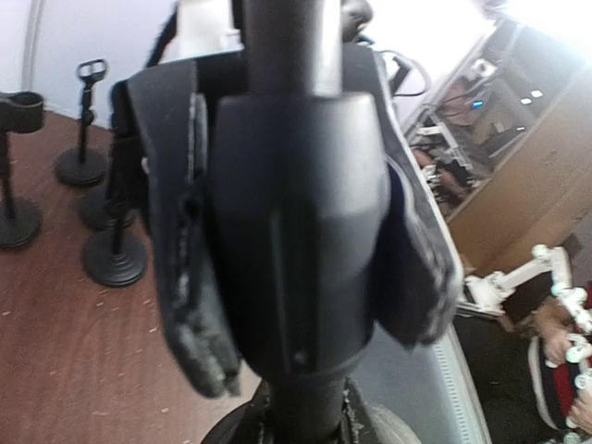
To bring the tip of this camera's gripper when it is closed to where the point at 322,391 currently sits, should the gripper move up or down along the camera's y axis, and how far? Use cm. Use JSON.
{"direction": "up", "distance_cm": 2.0}

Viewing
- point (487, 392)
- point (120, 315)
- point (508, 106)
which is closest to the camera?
point (120, 315)

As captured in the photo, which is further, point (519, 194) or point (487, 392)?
point (519, 194)

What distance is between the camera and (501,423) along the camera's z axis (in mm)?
653

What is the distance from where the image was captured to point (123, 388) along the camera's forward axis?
33.0cm

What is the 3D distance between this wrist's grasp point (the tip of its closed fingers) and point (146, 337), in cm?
39.6

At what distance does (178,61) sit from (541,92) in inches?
138.46

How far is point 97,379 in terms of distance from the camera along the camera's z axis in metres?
0.32

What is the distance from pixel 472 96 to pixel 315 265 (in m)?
0.83

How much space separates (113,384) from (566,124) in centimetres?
333.1

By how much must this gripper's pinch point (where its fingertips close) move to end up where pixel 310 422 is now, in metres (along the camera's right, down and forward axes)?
(0.000, -0.010, -0.031)

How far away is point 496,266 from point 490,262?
0.246 ft

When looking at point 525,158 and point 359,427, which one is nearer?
point 359,427

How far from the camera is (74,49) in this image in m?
0.53

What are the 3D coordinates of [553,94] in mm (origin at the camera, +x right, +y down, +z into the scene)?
(2421, -1326, 2153)

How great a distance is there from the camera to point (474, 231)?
2738 millimetres

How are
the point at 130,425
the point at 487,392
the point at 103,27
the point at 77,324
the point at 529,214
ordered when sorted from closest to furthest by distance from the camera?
1. the point at 130,425
2. the point at 77,324
3. the point at 103,27
4. the point at 487,392
5. the point at 529,214

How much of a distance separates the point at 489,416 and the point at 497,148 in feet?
9.42

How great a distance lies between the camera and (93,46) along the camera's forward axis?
21.30 inches

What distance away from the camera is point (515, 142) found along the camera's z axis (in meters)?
2.50

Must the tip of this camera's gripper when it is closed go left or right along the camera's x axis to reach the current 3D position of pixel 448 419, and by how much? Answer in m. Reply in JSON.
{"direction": "right", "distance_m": 0.322}

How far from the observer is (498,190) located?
2582 millimetres

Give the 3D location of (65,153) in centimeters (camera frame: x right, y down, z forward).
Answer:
(-49.6, -16.3, 50.3)

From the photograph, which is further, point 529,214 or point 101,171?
point 529,214

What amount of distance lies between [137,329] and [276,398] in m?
0.43

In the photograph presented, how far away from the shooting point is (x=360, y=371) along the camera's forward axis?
551 millimetres

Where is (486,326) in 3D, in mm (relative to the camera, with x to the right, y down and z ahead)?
(631, 330, 921)
